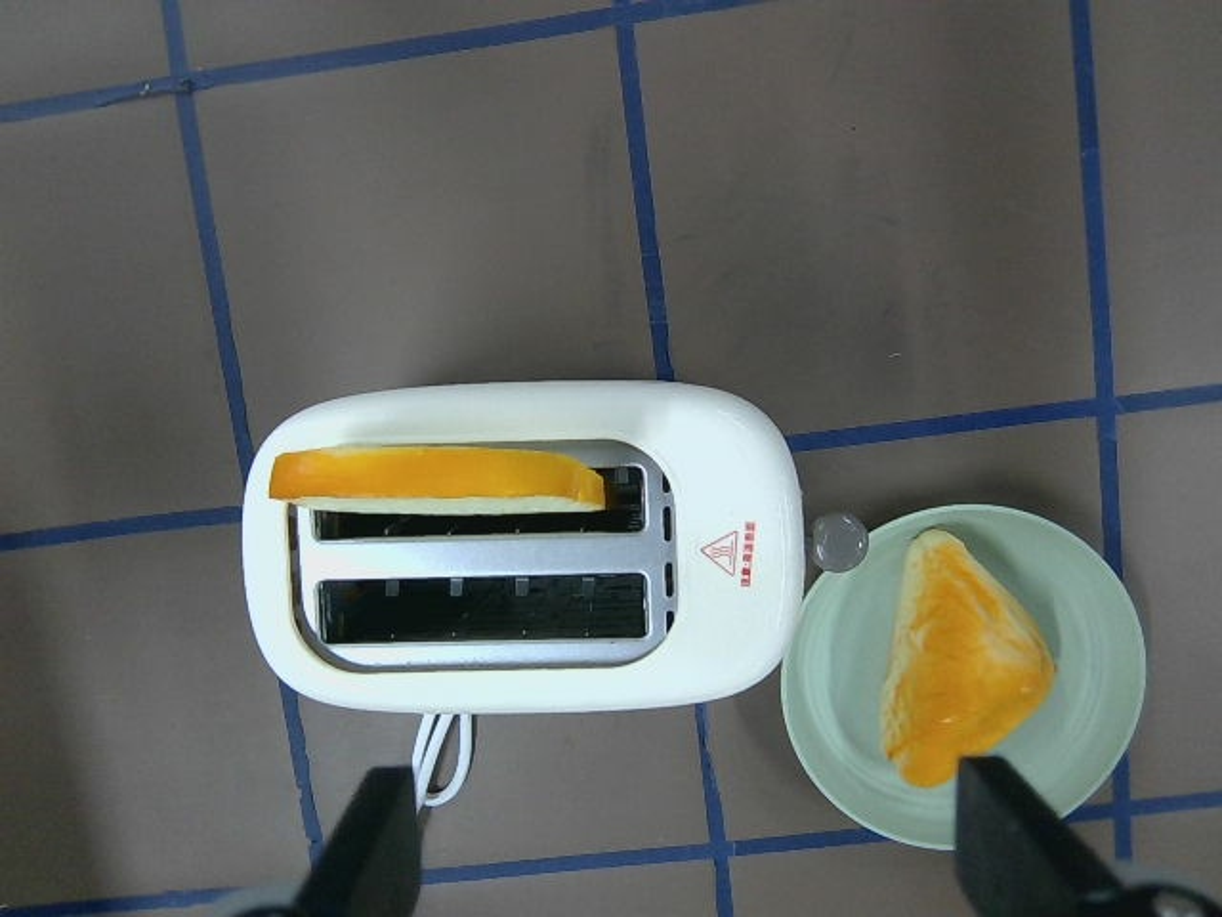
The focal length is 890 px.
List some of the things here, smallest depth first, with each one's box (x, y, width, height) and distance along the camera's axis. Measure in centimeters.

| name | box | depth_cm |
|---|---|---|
| bread slice | [269, 447, 336, 69] | 26.4 |
| white toaster | [242, 382, 562, 331] | 34.3 |
| bread slice | [882, 529, 174, 258] | 46.2 |
| light green plate | [781, 504, 365, 344] | 51.3 |

